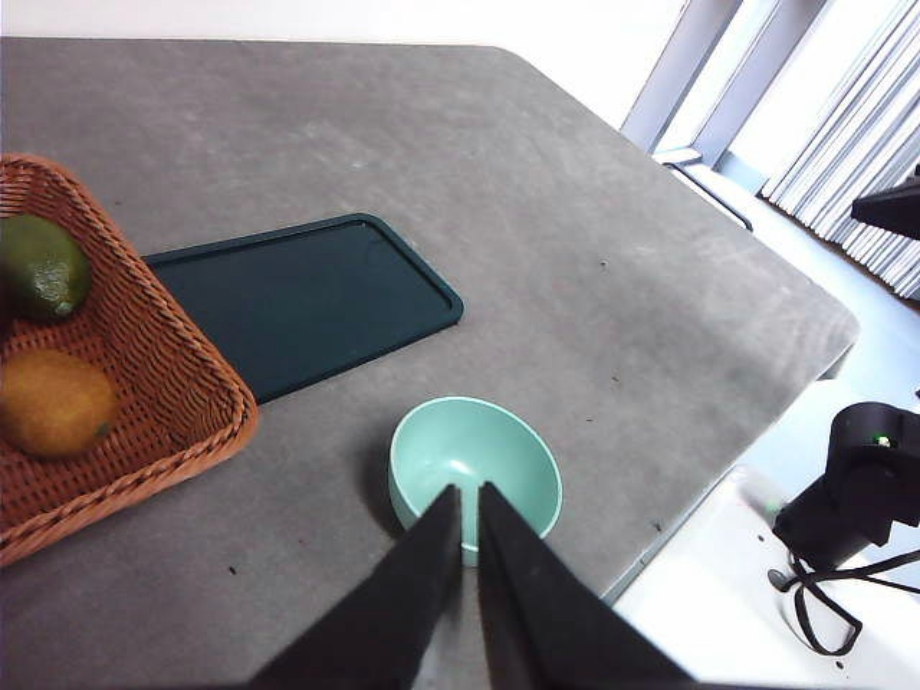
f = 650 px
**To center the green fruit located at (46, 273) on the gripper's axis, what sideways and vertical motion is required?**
266 mm left, 30 mm down

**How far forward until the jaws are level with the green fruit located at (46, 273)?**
295 mm

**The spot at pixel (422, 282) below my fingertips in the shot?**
no

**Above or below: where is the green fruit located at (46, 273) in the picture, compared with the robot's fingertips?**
above

